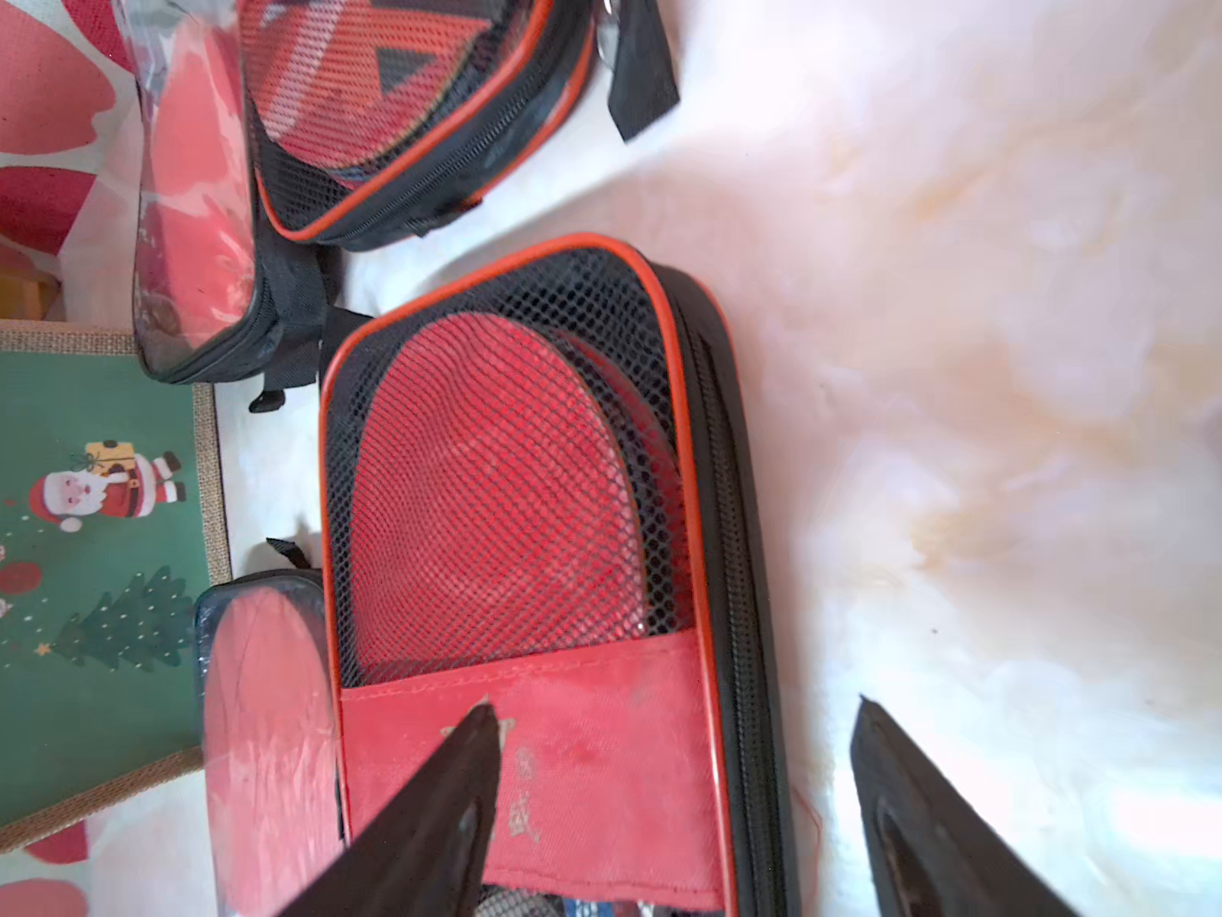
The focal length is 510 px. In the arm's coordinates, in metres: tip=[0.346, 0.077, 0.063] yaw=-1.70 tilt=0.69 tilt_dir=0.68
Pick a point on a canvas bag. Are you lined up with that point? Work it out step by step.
Canvas bag: pixel (66, 556)
Spot straight below the gripper: (715, 696)
Error right in the picture ≈ -0.382 m
Error up in the picture ≈ -0.008 m, ignoring height (the point only appears above the landing spot because of the viewpoint)
Picture right, in the arm's axes = (cos(yaw), sin(yaw)) = (cos(-1.70), sin(-1.70)) = (-0.129, -0.992)
Picture up, in the arm's axes = (-sin(yaw), cos(yaw)) = (0.992, -0.129)
Move = error right * picture right + error up * picture up = -0.382 * (-0.129, -0.992) + (-0.008) * (0.992, -0.129) = (0.041, 0.380) m
New position = tip + move = (0.346, 0.077) + (0.041, 0.380) = (0.387, 0.457) m
Length of the move = sqrt(0.041^2 + 0.380^2) = 0.382 m
Lined up (within 0.02 m)? 0.382 >= 0.02, so no
